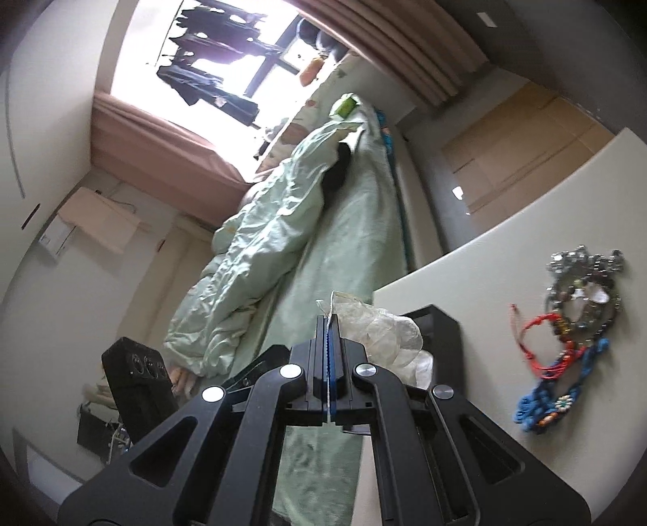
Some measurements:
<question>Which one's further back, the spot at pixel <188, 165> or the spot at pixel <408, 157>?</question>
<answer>The spot at pixel <188, 165>.</answer>
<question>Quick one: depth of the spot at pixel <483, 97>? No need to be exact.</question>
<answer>36 inches.</answer>
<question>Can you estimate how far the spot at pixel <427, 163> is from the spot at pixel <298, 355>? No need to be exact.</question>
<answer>52 inches.</answer>
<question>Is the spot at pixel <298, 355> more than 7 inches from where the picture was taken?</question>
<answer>No.</answer>
